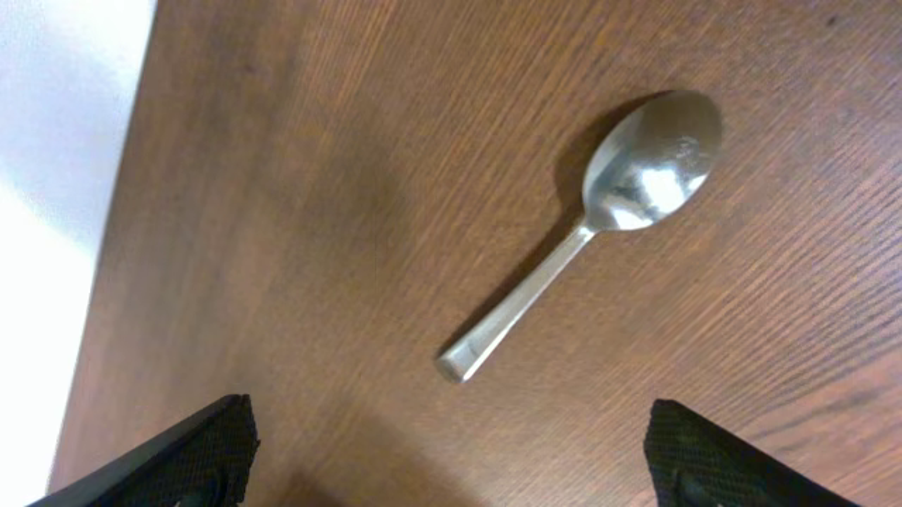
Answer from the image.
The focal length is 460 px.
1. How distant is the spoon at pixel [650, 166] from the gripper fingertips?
about 5.6 in
